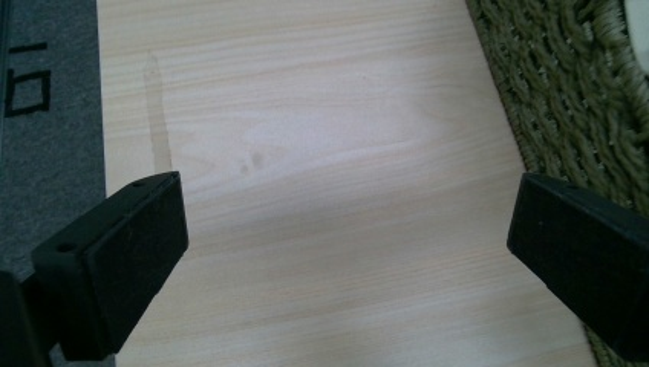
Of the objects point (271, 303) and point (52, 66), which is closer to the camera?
point (271, 303)

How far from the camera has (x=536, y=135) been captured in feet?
0.572

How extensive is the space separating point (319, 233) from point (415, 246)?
52 millimetres

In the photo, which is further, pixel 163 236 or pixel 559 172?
pixel 559 172

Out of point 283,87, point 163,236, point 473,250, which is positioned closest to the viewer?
point 163,236

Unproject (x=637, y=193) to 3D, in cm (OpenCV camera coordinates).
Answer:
(12.2, 0.4, 12.7)

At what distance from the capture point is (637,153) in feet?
0.410

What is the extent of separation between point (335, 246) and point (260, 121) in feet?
0.272

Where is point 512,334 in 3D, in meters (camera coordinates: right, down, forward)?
(0.095, 0.076, 0.166)

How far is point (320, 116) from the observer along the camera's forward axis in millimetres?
193

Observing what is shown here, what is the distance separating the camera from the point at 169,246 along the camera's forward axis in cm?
8.4

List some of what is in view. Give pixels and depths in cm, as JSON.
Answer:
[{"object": "basket", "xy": [571, 98], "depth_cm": 15.0}]

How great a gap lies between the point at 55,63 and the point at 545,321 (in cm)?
115.2

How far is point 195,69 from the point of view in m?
0.198

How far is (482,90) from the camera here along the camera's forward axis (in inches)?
7.87

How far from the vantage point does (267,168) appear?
0.184 m

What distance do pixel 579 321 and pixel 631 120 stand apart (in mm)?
105

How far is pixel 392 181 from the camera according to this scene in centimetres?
18.4
